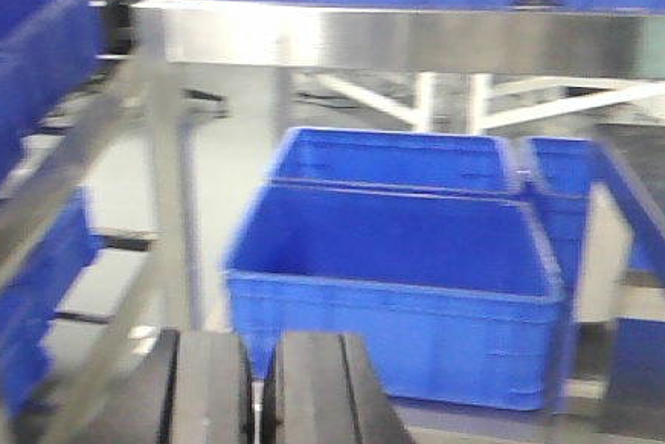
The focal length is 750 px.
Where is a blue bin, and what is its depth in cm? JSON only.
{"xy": [362, 254], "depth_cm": 120.7}
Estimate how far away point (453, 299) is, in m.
0.88
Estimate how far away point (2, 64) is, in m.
1.02
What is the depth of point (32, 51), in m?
1.09
